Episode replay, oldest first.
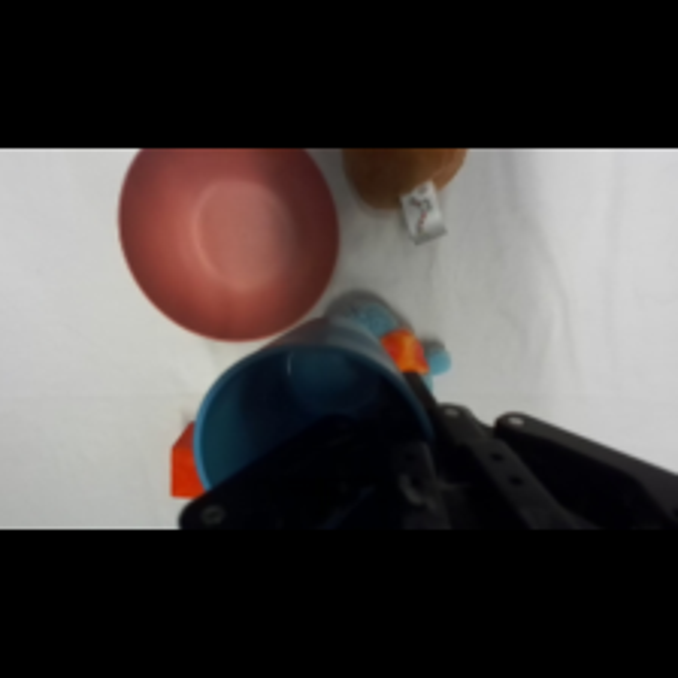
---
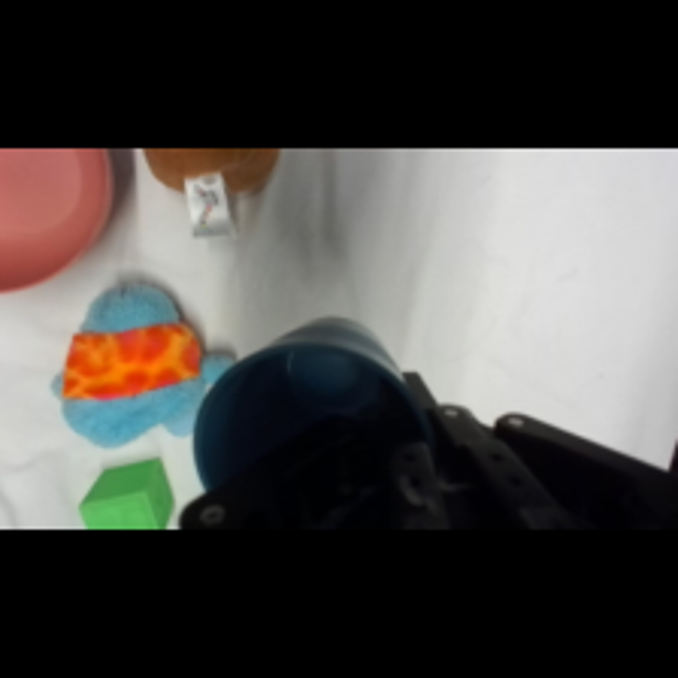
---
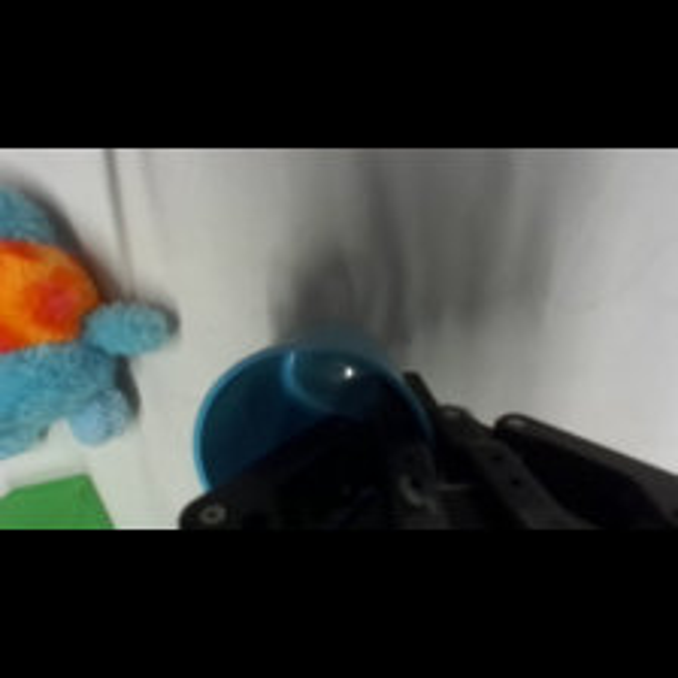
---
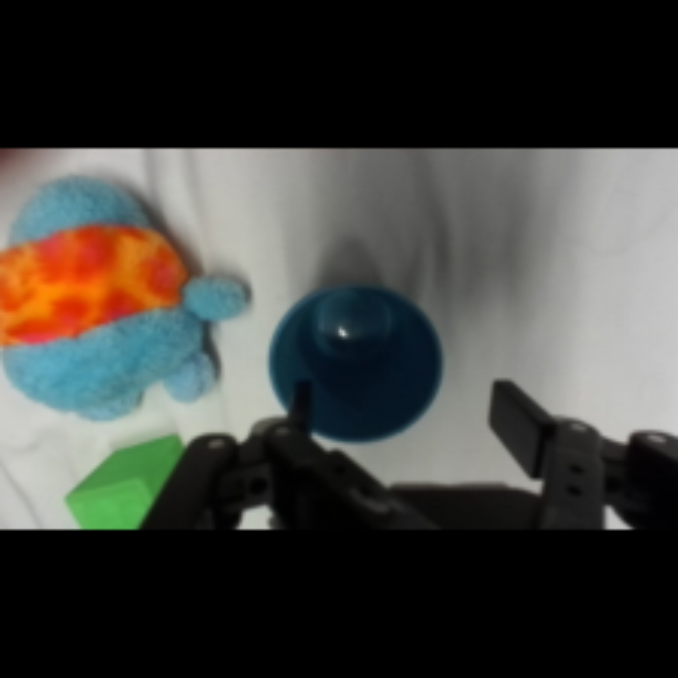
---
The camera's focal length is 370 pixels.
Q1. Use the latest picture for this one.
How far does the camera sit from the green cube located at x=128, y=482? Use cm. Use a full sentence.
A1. The camera sees the green cube located at x=128, y=482 at a depth of 23.1cm.

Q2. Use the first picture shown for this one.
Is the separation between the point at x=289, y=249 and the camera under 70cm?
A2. Yes

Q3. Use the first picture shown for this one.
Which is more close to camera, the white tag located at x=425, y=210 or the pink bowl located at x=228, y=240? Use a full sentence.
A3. In the depth comparison of the white tag located at x=425, y=210 and the pink bowl located at x=228, y=240, the closer one is the white tag.

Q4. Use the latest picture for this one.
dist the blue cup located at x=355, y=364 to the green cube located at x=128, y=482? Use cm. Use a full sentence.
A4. The Euclidean distance from the blue cup located at x=355, y=364 to the green cube located at x=128, y=482 measures 16.2cm.

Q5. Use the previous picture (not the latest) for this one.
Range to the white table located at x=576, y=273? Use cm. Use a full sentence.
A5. The camera depth at the white table located at x=576, y=273 is 19.2cm.

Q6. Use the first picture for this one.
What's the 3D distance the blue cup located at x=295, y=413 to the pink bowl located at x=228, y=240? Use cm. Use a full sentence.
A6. The distance from the blue cup located at x=295, y=413 to the pink bowl located at x=228, y=240 is 22.8cm.

